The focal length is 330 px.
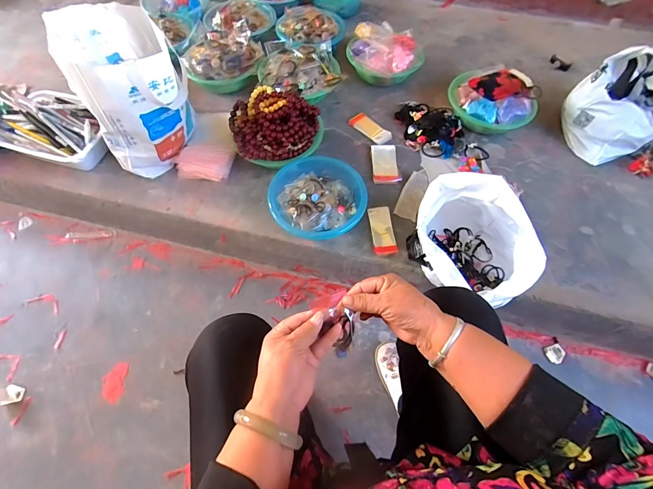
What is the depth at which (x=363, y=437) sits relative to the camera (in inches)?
29.55

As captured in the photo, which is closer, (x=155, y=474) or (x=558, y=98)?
(x=155, y=474)

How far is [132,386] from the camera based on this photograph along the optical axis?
79.9 centimetres

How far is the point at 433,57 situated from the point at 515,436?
1.196 meters

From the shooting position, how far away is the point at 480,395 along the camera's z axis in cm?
34.2

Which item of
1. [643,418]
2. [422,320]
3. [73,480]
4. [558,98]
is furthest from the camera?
[558,98]

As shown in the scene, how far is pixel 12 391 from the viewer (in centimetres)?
79.3

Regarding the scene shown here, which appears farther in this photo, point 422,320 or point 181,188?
point 181,188

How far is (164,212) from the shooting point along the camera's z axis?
2.704 feet

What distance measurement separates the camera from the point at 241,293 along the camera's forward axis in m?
0.922

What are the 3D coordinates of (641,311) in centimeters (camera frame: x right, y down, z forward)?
(68.4, 14.6, 71.1)

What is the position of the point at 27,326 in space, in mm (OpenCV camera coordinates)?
(-795, 220, 872)

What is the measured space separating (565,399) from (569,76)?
1.263m

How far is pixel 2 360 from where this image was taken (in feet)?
2.714

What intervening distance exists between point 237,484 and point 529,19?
5.978ft

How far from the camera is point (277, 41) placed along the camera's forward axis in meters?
1.032

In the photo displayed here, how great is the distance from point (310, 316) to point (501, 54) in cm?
122.8

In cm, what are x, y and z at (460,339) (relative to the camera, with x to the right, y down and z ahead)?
(14.7, 10.5, 35.9)

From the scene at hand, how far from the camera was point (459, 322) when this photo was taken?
1.227 feet

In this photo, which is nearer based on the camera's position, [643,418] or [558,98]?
[643,418]

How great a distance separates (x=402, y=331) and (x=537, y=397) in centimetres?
14.5

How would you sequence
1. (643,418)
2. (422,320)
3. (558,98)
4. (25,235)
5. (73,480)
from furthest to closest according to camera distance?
(558,98)
(25,235)
(643,418)
(73,480)
(422,320)

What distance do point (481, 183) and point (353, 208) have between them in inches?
11.08
